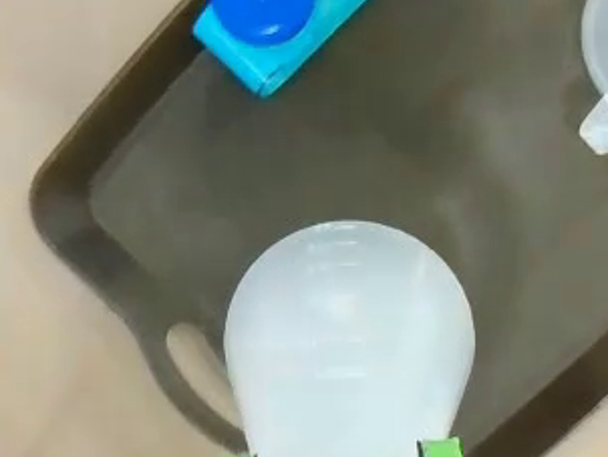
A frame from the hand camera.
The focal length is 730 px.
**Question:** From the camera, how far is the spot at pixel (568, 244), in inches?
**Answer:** 14 in

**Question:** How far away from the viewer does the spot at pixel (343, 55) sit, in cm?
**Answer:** 35 cm

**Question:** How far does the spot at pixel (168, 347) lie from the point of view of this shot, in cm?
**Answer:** 38 cm

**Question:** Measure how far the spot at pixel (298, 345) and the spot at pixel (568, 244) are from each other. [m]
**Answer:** 0.22 m

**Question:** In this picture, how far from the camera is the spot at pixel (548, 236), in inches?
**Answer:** 14 in

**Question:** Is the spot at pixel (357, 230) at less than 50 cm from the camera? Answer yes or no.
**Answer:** Yes

